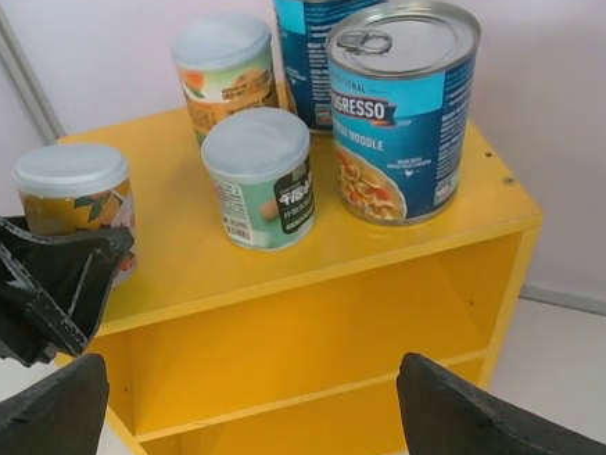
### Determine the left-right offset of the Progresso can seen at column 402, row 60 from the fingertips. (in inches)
right: 3.3 inches

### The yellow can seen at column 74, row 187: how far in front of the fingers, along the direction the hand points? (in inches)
6.2 inches

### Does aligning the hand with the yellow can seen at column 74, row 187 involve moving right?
no

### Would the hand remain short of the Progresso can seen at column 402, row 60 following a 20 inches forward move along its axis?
no

